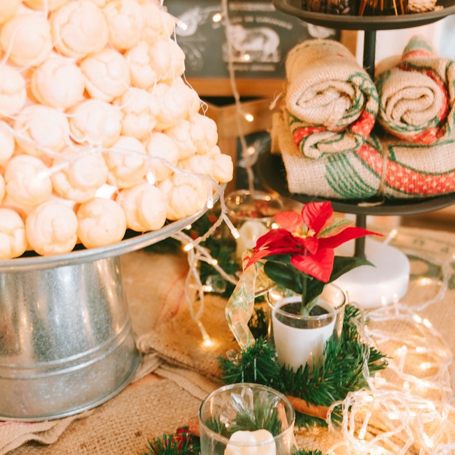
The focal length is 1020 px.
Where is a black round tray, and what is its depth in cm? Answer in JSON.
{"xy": [377, 206], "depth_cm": 130.8}
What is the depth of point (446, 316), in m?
1.358
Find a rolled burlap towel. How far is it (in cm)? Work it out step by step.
Position in the image: (328, 98)
Opposite edges: (315, 40), (340, 153)
Span in pixels = sqrt((340 - 315)^2 + (153 - 40)^2) = 116 px
True span: about 14.6 cm
Distance from the camera = focal length * true span / span in pixels = 1020 * 14.6 / 116 = 128.4 cm
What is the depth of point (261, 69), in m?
1.689
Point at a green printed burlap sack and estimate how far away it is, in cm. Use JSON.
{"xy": [385, 167], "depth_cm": 130.2}
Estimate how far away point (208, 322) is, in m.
1.307
